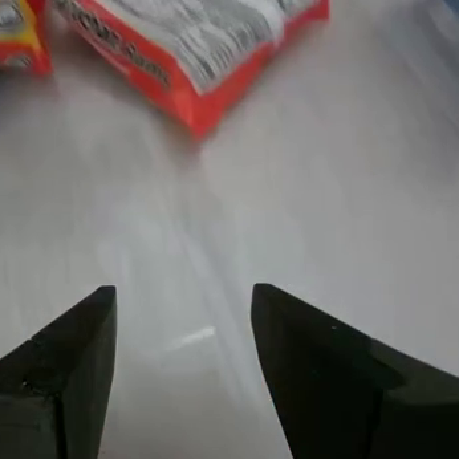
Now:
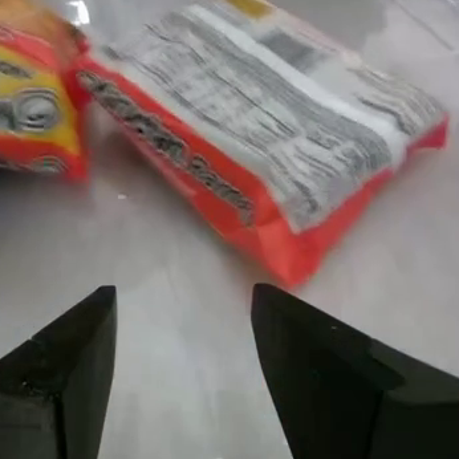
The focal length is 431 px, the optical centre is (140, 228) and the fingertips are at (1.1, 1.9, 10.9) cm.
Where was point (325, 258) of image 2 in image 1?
[228, 113]
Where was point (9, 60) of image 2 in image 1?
out of view
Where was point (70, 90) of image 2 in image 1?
out of view
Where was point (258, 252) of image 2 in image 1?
[174, 111]
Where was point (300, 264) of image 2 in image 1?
[204, 118]
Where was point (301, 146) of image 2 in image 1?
[204, 29]
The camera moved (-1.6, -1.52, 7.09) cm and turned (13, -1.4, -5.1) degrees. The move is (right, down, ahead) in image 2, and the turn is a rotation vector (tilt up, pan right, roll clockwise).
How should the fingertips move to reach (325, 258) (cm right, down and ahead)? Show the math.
Same point in image 1: (228, 113)
Lens distortion: small
Corrected for the turn = (228, 113) rotated by (-13, 1.4, 5.1) degrees = (241, 221)
Disparity in x = 241 − 325 = -84 px
Pixels from centre = 241 − 140 = 101 px
Depth = (focal length × move right − pixels from centre × move ahead) ÷ disparity = (431 × (-1.6) − 101 × 7.09) ÷ (-84) = (-689.6 − 716.09) ÷ (-84) = -1405.69 ÷ (-84) = 16.7 cm
Right of the camera = (x − centre x) × depth ÷ focal length = (325 − 140) × 16.7 ÷ 431 = 7.2 cm
Down from the camera = (y − centre y) × depth ÷ focal length = (258 − 228) × 16.7 ÷ 431 = 1.2 cm
From the fingertips = (right, down, depth) − fingertips = (7.2, 1.2, 16.7) − (1.1, 1.9, 10.9) = (6.1, -0.7, 5.8) cm
Would the fingertips close on that exact spot? no
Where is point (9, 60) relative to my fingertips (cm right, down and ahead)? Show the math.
Same point in image 1: out of view, so can't triangulate
Estimated depth ≈ 18.0 cm
Right of the camera = (x − centre x) × depth ÷ focal length = (9 − 140) × 18.0 ÷ 431 = -5.5 cm
Down from the camera = (y − centre y) × depth ÷ focal length = (60 − 228) × 18.0 ÷ 431 = -7.0 cm
From the fingertips = (right, down, depth) − fingertips = (-5.5, -7.0, 18.0) − (1.1, 1.9, 10.9) = (-6.6, -8.9, 7.1) cm
Would the fingertips close on that exact spot? no
